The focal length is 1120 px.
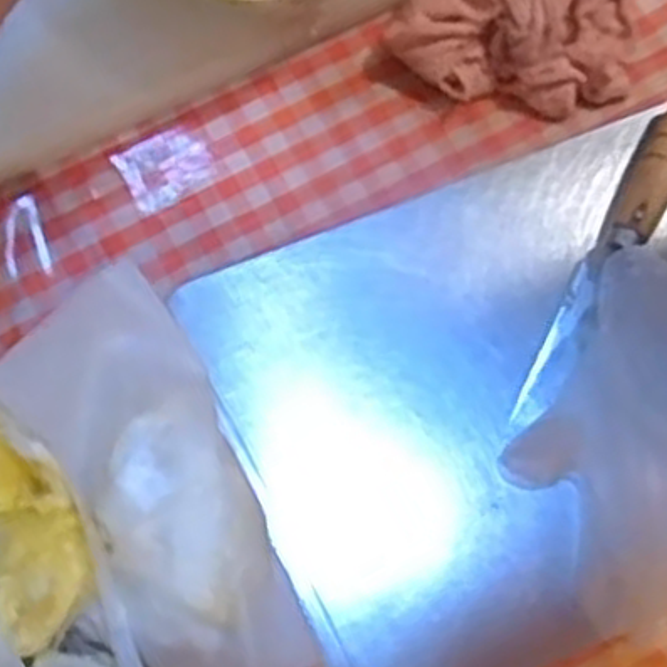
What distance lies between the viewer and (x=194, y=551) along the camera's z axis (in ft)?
1.440

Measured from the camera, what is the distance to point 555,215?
584 mm

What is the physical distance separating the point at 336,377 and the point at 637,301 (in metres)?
0.150

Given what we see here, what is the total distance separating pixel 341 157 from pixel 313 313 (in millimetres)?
87

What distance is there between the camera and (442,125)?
59.7 cm

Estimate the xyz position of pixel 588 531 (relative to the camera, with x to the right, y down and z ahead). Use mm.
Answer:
(121, 94, 528)

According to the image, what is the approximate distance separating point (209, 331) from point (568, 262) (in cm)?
18.6

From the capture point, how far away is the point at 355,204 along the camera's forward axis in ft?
1.909

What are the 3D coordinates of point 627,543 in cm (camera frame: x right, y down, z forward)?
(13.7, 9.8, 52.2)

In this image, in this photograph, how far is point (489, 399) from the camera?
0.551 metres

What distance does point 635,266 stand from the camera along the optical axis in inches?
21.55

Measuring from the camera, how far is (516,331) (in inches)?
22.14

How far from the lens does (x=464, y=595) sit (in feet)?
1.727

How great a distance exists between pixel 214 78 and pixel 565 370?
0.236 m

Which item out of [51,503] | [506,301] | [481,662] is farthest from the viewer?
[506,301]

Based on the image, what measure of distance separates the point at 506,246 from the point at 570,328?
0.195 feet

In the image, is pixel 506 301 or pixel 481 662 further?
pixel 506 301

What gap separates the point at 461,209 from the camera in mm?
585

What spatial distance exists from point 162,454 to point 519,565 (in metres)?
0.187

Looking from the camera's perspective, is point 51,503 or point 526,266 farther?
point 526,266

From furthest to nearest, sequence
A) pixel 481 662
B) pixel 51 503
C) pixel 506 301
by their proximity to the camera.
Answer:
pixel 506 301, pixel 481 662, pixel 51 503

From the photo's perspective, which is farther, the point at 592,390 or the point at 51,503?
the point at 592,390

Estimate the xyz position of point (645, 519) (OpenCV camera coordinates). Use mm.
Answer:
(146, 88, 524)
